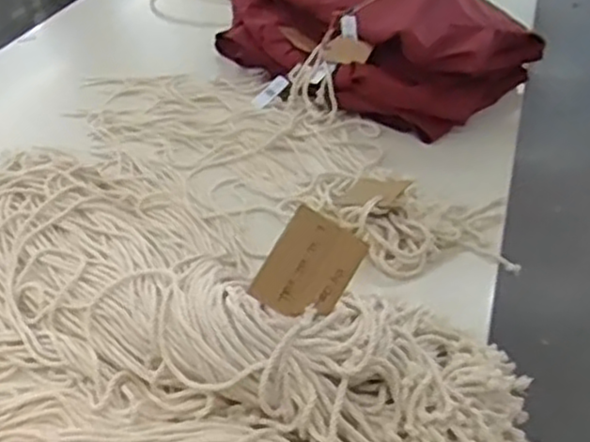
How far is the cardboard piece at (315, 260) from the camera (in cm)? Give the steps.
Edge pixels: (336, 223), (281, 313)
Actual span ≈ 11.4 cm
Span in pixels = √((336 - 281)² + (313 - 223)²) = 105 px
Focal length ≈ 740 px
Distance from the camera = focal length × actual span / span in pixels = 740 × 11.4 / 105 = 80.3 cm
